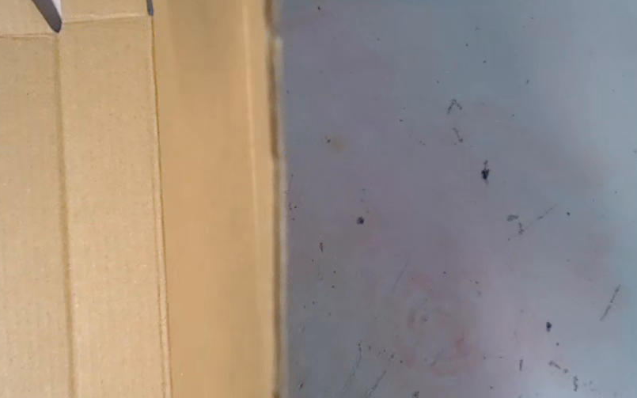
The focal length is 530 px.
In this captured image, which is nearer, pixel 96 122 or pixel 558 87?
pixel 96 122

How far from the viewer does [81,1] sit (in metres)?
0.22

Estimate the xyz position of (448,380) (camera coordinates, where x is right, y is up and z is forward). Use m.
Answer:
(0.056, -0.075, 0.241)

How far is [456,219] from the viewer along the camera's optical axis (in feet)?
0.81

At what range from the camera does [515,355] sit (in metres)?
0.25

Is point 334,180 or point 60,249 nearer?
point 60,249

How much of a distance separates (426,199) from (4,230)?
0.18m

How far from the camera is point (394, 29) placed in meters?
0.24

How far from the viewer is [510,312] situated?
0.812 ft

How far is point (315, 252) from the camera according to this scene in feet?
0.76

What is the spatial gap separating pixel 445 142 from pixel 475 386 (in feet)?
0.33

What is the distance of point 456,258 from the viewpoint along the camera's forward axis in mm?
244

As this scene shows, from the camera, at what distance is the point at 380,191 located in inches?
9.43

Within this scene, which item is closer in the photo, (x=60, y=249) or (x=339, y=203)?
(x=60, y=249)

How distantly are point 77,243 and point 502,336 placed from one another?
18.8 centimetres

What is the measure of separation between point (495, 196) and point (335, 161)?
7.4 cm

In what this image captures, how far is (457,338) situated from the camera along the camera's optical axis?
0.24 m

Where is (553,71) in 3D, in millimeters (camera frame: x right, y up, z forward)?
(105, 54, 257)

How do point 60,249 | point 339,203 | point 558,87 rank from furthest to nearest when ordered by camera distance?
point 558,87 → point 339,203 → point 60,249

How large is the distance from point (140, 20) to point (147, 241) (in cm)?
8.7

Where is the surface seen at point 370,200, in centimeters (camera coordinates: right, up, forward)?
(2.2, -0.1, 23.8)

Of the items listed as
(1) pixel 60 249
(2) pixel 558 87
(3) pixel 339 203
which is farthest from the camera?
(2) pixel 558 87

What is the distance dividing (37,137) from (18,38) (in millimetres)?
39
